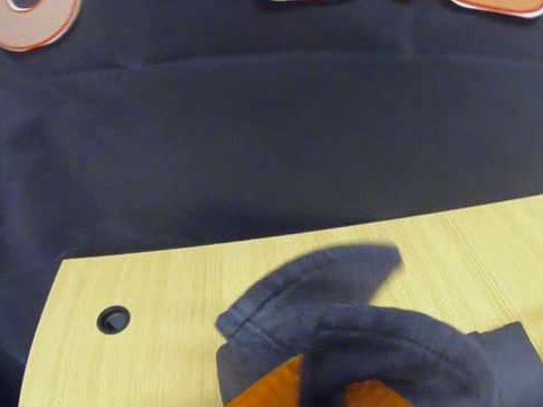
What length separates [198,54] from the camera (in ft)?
1.272

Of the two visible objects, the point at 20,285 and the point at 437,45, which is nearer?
the point at 437,45

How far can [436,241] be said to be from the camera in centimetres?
52.3

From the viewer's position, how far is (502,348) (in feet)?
1.099

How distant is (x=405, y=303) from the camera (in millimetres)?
430

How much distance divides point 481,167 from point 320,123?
0.296 m

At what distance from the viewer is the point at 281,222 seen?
1.899 ft

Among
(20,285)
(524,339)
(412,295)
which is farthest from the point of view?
(20,285)

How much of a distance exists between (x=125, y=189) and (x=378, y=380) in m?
0.474

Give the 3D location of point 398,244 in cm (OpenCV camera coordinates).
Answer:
(19.5, 7.3, 53.0)

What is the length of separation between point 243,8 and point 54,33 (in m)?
0.242

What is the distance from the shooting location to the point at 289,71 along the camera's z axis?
0.411 meters

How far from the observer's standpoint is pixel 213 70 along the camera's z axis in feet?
1.321

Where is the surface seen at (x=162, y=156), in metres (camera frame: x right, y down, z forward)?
(-0.151, -0.072, 0.479)

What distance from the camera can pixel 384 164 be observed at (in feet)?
1.699

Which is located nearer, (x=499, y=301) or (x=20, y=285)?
(x=499, y=301)

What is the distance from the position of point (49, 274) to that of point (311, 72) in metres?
0.624

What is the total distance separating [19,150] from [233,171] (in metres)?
0.332

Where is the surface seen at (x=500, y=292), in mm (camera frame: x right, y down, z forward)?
(311, 141, 411)

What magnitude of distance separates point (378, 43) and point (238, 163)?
25.9 cm

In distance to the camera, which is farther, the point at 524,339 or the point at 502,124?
the point at 502,124

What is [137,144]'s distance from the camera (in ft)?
1.514

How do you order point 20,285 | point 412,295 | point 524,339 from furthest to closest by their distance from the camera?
point 20,285 > point 412,295 > point 524,339
